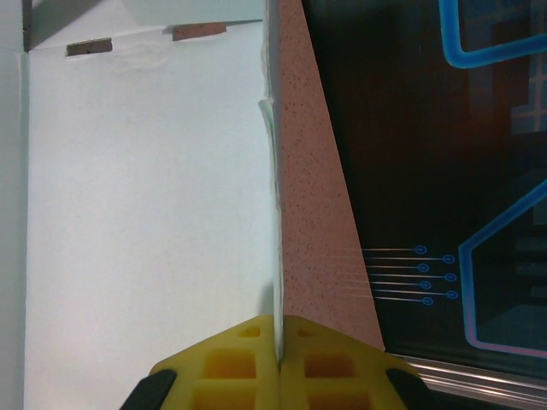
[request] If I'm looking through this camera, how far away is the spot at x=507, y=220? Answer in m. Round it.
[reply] about 0.45 m
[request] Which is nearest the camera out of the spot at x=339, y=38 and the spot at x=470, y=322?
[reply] the spot at x=339, y=38
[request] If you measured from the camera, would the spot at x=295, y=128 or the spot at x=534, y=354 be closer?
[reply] the spot at x=295, y=128
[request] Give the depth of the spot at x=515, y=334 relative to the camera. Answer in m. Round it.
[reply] about 0.53 m
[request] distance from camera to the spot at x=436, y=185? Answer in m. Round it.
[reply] about 0.47 m
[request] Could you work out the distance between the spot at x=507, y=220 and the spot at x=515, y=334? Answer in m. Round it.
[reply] about 0.22 m
